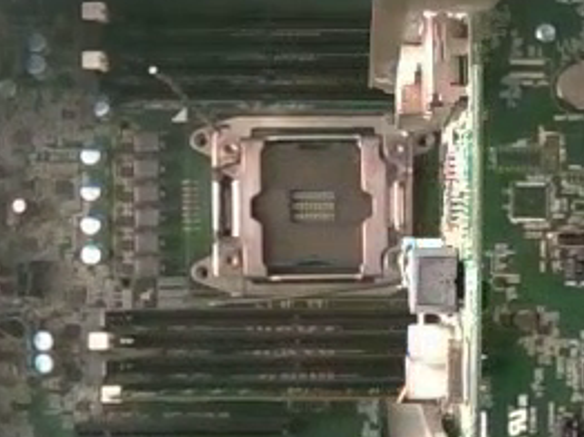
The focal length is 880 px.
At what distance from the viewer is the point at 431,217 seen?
375mm

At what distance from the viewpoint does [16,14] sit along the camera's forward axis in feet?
1.28

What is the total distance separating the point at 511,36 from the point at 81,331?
0.22m

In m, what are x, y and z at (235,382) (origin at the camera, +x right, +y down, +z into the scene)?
(-0.024, 0.069, 0.371)

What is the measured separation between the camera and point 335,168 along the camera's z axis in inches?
14.78

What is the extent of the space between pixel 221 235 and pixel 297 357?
2.39 inches

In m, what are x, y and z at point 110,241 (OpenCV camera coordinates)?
(-0.076, 0.011, 0.382)

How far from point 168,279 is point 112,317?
0.03 meters

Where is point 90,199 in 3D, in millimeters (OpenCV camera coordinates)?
(-82, -7, 376)

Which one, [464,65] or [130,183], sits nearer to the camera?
[464,65]

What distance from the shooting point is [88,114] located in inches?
15.22

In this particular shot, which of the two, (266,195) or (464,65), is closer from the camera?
(464,65)

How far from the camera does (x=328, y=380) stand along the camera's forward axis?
0.37 meters

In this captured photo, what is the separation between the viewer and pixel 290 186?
0.38 metres

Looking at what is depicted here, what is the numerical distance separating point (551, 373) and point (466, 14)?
0.831 ft

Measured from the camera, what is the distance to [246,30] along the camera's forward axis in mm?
383

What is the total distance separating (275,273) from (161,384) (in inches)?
2.63

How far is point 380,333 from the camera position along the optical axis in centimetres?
36.8

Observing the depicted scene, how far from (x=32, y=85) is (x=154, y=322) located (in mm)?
113

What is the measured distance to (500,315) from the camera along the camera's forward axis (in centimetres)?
36.8

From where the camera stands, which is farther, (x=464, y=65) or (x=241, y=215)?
(x=241, y=215)
